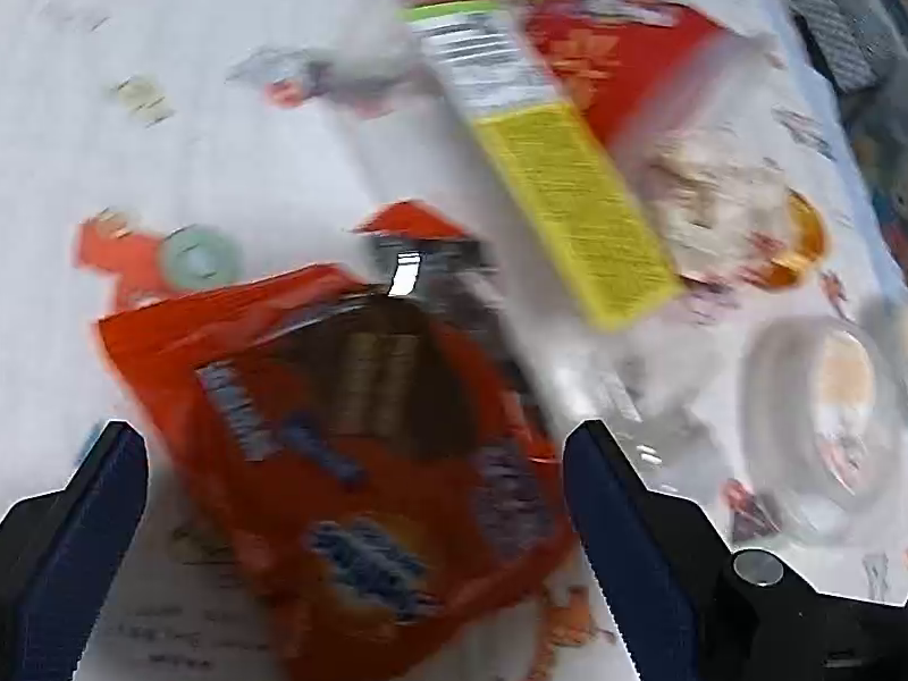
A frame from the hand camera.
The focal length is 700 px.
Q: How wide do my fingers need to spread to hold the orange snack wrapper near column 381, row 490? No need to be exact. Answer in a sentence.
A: The real width of the orange snack wrapper near column 381, row 490 is roughly 8 cm.
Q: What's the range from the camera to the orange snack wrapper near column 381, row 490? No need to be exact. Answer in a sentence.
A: The distance from the camera to the orange snack wrapper near column 381, row 490 is 15 cm.
